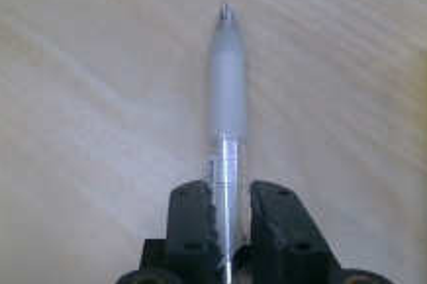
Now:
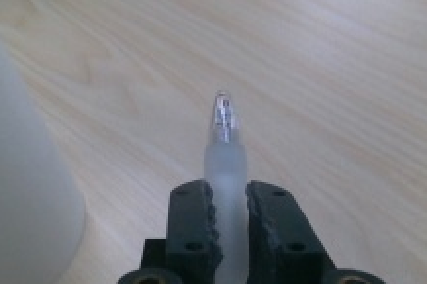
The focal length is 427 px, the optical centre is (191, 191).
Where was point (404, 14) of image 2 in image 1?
out of view
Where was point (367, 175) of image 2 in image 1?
[304, 57]
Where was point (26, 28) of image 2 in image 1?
out of view
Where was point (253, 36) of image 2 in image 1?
out of view
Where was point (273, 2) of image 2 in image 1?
out of view
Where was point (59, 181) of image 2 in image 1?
out of view
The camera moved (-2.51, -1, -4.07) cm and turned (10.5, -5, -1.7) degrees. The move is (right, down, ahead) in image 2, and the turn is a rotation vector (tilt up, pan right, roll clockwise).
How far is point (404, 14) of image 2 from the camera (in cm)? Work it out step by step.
Same point in image 1: out of view, so can't triangulate
Depth by eye ≈ 24.0 cm
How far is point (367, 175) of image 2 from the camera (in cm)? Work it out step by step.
Same point in image 1: (304, 57)
Lens distortion: small
Corrected for the turn = (304, 57) rotated by (-10.5, 5, 1.7) degrees = (342, 141)
Parallax in y = 141 - 175 = -34 px
Pixels from centre = 141 - 191 = -50 px
Depth = (focal length * move down - pixels from centre * move ahead) / parallax = (427 * (-1) - (-50) * (-4.07)) / (-34) = (-427 - 203.5) / (-34) = -630.5 / (-34) = 18.5 cm
